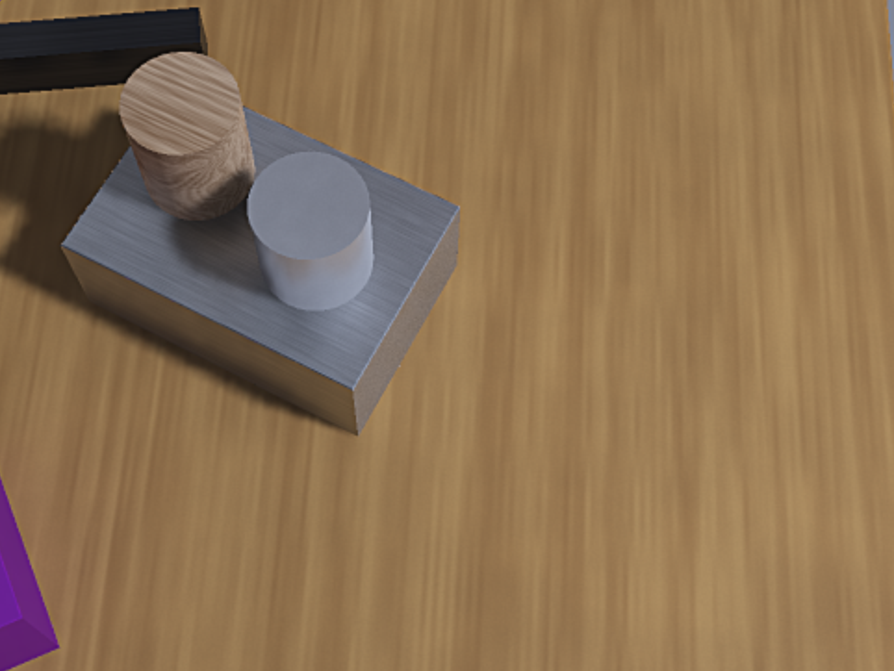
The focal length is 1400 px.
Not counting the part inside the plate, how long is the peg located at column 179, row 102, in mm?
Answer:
around 46 mm
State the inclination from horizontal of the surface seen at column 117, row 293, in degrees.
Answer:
around 90°
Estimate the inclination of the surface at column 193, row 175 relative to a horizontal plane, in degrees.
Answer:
around 90°
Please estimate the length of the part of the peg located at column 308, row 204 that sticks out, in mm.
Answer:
around 40 mm
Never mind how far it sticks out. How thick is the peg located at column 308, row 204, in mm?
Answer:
around 40 mm
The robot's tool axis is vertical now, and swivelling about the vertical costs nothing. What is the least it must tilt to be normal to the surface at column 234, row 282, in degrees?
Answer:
around 0°
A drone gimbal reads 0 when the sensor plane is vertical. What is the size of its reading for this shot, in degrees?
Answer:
around 67°
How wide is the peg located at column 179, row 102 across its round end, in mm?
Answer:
around 40 mm
